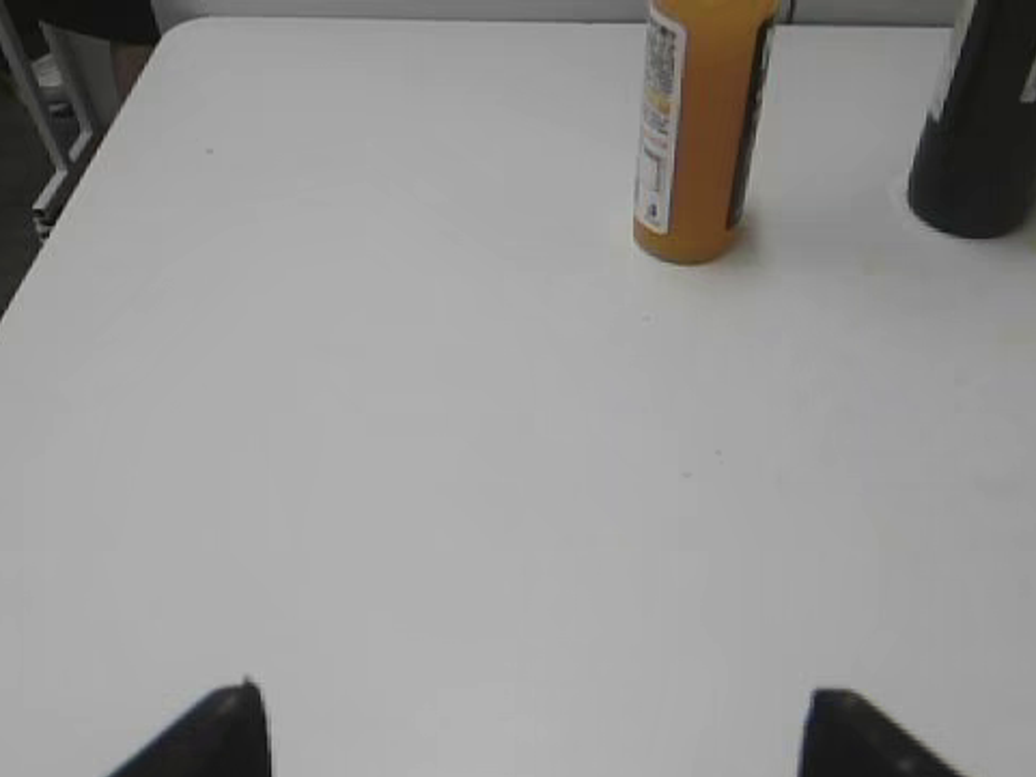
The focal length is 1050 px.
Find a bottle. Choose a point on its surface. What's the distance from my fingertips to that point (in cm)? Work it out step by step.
Where the fingertips would meet: at (531, 772), depth ≈ 12.0 cm
Bottle: at (705, 44), depth ≈ 41.2 cm
Ahead = object depth − fingertip depth = 41.2 − 12.0 = 29.2 cm
Right of the fingertips ≈ 7.2 cm
Down from the fingertips ≈ -20.4 cm
Straight-line distance = √(ahead² + right² + down²) = √(29.2² + 7.2² + (-20.4)²) = 36.3 cm
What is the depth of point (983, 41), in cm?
43.6
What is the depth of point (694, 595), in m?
0.376
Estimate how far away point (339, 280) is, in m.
0.488
